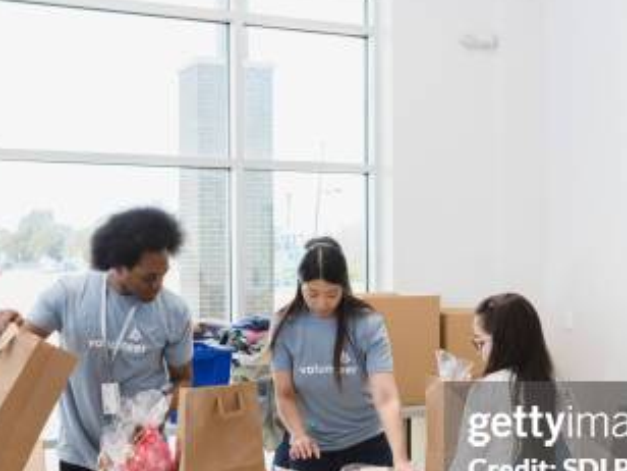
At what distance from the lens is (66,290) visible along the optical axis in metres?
2.98

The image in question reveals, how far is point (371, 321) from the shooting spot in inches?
125

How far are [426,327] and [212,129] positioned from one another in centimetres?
166

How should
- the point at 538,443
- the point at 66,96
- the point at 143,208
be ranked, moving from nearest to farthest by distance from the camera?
the point at 538,443, the point at 143,208, the point at 66,96

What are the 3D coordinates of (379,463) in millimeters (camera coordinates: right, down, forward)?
(217, 746, 3205)

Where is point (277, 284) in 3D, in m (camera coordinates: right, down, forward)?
(-0.21, 0.29, 5.89)

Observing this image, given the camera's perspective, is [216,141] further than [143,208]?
Yes

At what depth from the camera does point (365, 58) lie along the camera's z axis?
6.26 m

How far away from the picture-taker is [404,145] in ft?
19.8

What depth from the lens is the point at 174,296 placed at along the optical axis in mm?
3089

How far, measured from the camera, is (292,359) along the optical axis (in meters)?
3.19

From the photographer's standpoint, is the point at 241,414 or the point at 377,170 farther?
the point at 377,170

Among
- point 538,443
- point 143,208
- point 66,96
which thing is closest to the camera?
point 538,443

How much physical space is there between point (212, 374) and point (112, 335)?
1.98 meters

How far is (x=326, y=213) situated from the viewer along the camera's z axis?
605 centimetres

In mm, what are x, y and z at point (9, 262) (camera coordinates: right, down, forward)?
(-1604, 142, 5268)

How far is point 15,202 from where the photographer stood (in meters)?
5.28

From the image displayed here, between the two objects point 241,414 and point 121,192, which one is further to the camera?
point 121,192

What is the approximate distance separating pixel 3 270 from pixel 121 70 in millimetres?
1263

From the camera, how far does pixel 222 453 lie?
2.54 meters

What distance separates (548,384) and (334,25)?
404 centimetres

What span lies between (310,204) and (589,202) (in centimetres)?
167

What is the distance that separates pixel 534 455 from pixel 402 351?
9.80 feet
